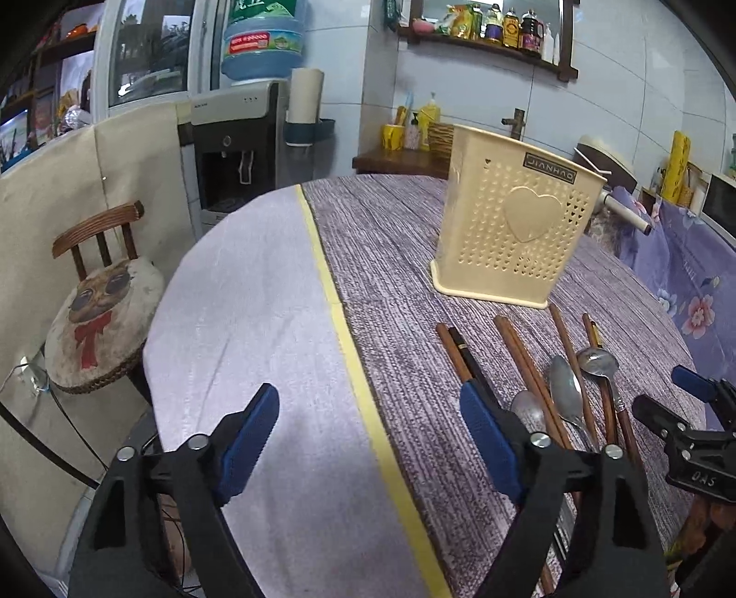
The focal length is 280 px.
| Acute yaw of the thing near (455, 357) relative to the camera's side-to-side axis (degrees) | 78 |
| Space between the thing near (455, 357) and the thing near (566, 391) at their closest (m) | 0.065 |
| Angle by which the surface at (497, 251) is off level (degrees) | 86 |
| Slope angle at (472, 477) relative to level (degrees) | 0 |
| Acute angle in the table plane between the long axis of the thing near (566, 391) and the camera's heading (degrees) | 18 |
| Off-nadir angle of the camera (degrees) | 51 |
